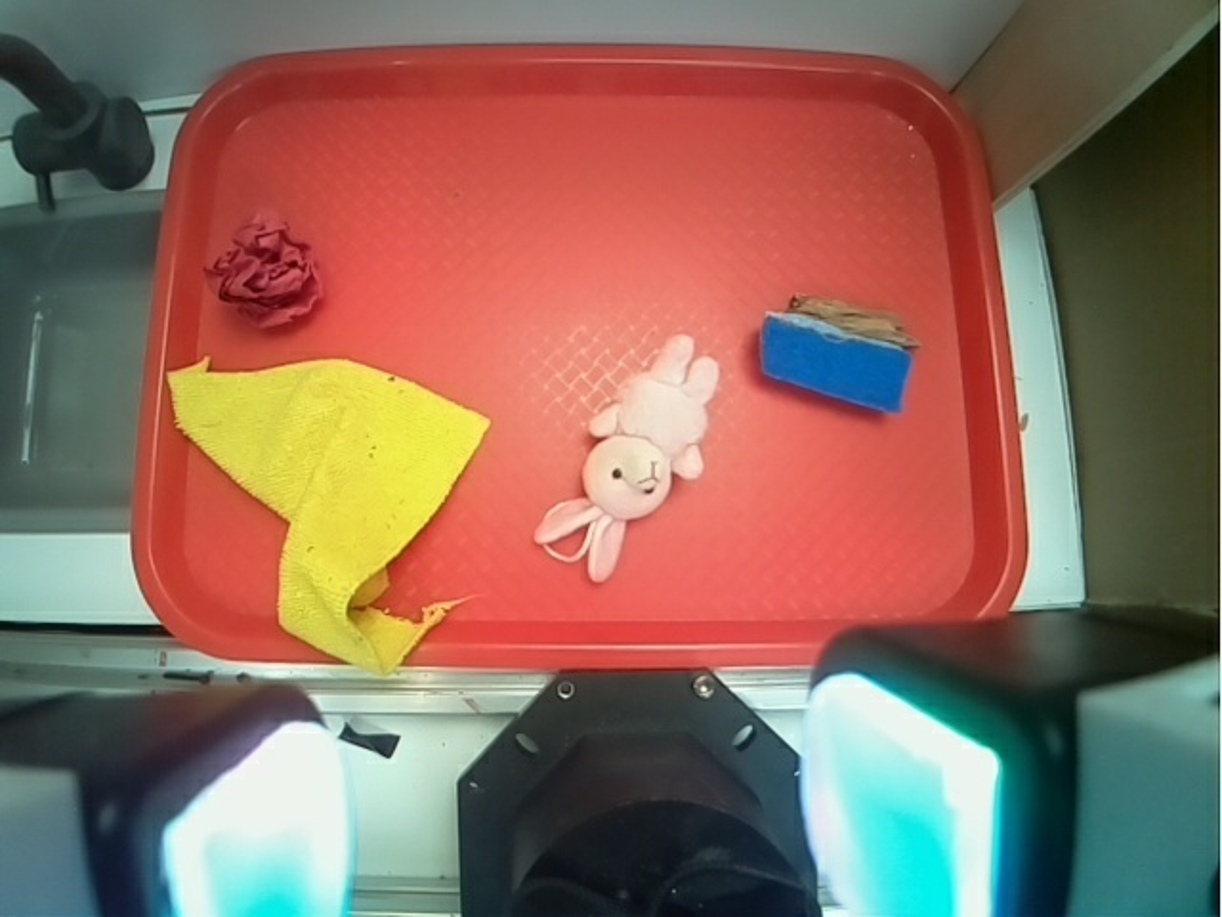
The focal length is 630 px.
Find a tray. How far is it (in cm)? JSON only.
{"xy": [575, 619], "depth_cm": 28.1}
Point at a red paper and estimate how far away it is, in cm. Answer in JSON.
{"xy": [264, 272], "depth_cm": 28.0}
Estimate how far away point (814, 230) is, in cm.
30.9
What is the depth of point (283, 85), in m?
0.302
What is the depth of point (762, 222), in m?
0.309
